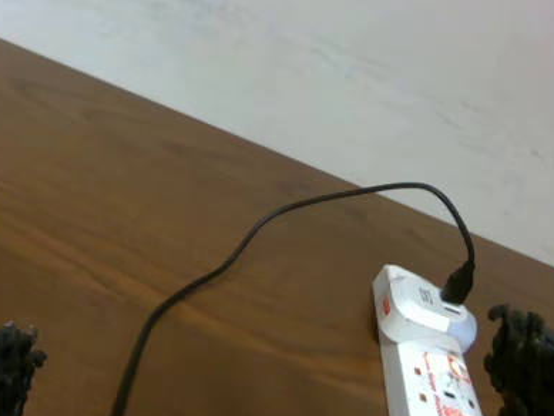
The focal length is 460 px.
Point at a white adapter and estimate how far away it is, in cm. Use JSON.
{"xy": [426, 326], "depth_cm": 33.6}
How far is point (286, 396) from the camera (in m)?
0.295
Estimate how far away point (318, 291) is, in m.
0.396
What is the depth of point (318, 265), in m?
0.427
